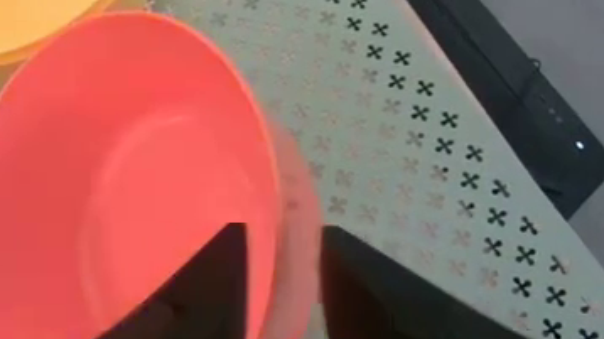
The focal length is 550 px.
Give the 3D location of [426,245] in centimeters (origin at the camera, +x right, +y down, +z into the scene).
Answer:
(4.3, 2.7, 20.4)

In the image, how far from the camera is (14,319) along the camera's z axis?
0.15 metres

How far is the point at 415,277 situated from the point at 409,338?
1.8cm

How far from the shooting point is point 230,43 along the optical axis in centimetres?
22.8

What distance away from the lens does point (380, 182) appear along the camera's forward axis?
21.0cm

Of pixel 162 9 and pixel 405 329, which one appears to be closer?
pixel 405 329

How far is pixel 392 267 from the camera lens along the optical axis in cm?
8.8

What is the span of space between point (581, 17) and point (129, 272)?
1.24 meters

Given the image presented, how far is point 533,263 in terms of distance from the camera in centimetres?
20.4

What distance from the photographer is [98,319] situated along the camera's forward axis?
0.17 meters

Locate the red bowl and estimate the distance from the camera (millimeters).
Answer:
(112,182), 186 millimeters

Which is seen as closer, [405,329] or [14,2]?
[405,329]

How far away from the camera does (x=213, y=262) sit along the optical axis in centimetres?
8.6

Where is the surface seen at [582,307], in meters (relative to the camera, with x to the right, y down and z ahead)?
(0.094, 0.047, 0.201)

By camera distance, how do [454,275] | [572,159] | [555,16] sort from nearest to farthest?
1. [454,275]
2. [572,159]
3. [555,16]

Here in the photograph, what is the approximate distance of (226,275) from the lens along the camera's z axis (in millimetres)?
81

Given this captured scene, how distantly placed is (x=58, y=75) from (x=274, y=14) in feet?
0.33

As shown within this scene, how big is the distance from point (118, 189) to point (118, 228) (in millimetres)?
13
